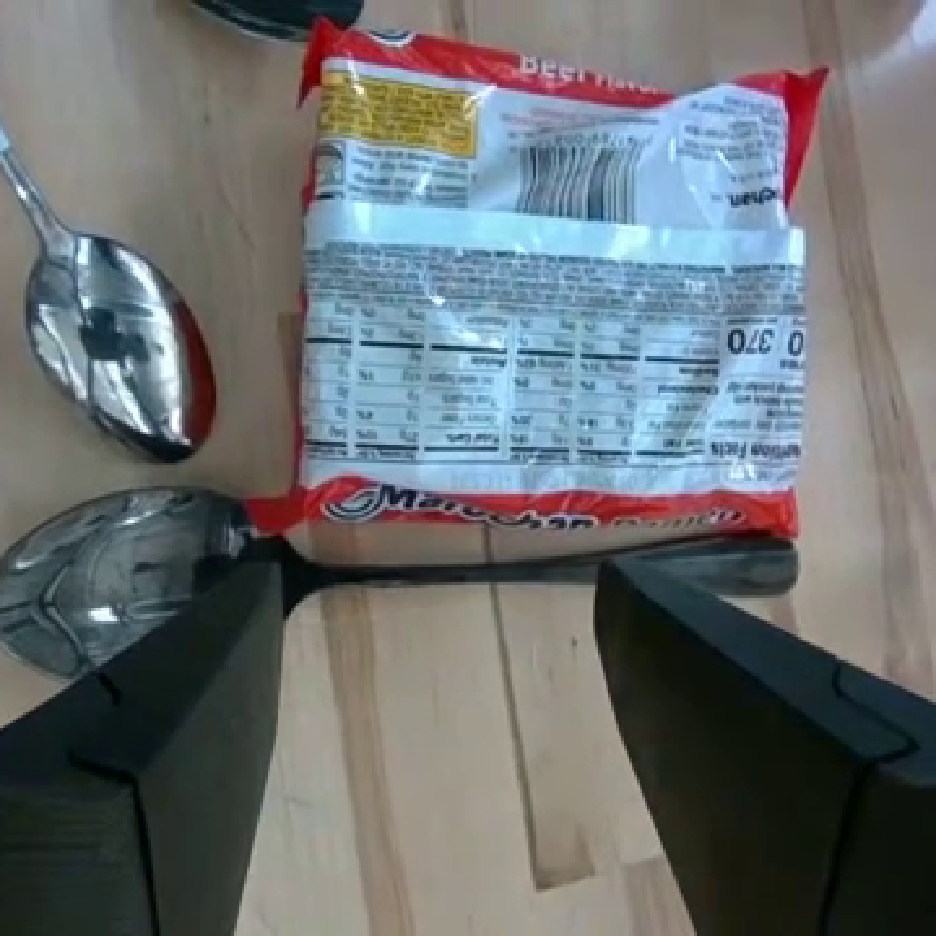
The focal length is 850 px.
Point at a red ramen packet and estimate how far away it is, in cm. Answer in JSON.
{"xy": [552, 287], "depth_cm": 18.8}
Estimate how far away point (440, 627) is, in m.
0.214
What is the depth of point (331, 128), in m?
0.177
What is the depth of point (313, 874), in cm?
20.5
